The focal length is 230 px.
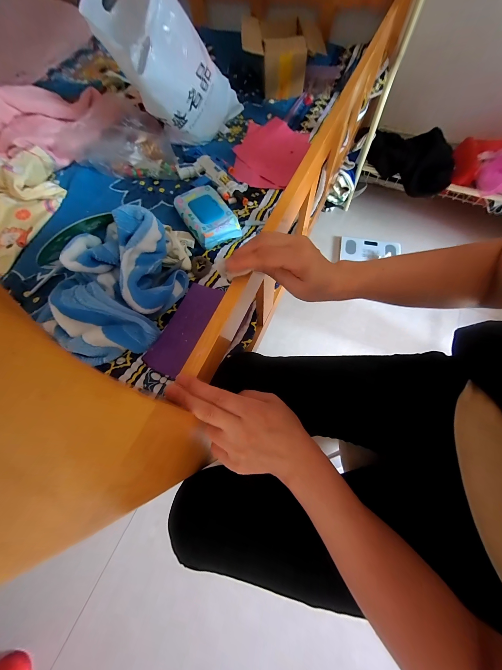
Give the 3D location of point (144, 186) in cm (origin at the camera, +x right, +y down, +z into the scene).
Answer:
(-31.3, -43.8, 67.1)

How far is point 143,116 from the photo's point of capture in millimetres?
683

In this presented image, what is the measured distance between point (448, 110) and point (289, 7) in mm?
862

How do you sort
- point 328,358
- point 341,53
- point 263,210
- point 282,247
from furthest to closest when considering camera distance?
1. point 341,53
2. point 263,210
3. point 328,358
4. point 282,247

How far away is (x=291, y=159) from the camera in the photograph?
2.276ft

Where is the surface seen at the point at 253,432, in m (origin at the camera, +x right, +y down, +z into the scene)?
(0.002, 0.094, 0.220)

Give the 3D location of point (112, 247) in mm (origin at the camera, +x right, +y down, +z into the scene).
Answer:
(-261, -164, 429)

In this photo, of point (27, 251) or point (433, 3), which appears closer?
point (27, 251)

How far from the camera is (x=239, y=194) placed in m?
0.62

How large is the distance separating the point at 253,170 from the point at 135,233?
1.487 feet

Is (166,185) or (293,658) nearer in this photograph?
(166,185)

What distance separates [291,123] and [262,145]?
139mm

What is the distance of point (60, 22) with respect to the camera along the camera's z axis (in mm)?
974

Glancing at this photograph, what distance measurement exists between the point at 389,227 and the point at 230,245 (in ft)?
3.28

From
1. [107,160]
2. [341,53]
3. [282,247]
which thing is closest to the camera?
[282,247]

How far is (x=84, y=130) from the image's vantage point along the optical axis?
66.8cm

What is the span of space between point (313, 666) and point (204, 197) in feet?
5.52

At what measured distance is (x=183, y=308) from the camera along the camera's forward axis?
498mm

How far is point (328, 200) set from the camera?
1.04 m

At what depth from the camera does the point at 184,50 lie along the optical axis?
549 millimetres

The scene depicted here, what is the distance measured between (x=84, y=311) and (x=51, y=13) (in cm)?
154.6

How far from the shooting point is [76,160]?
0.72 meters

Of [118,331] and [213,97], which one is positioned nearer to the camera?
[118,331]
